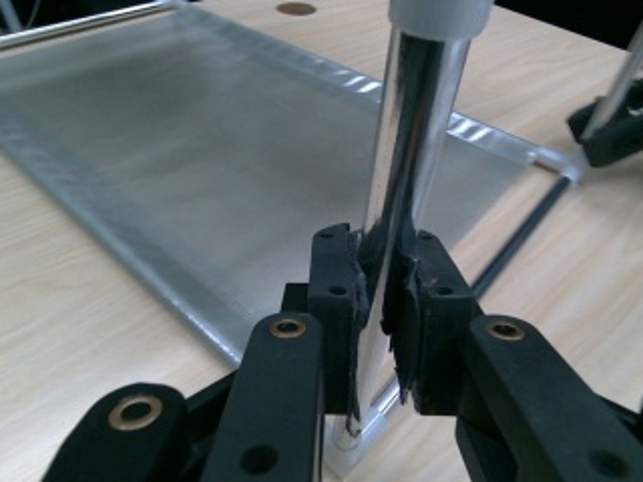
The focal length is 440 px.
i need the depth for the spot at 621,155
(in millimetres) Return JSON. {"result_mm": 279}
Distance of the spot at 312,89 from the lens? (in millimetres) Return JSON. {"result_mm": 398}
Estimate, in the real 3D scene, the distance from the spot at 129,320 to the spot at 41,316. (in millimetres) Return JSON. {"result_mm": 43}
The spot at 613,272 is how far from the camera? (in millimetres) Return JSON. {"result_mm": 253}
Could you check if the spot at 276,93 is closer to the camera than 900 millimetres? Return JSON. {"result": true}
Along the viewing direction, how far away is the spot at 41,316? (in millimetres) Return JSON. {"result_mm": 219}
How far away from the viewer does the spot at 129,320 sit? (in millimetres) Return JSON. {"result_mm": 219}
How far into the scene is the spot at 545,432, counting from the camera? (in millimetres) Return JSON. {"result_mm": 50}
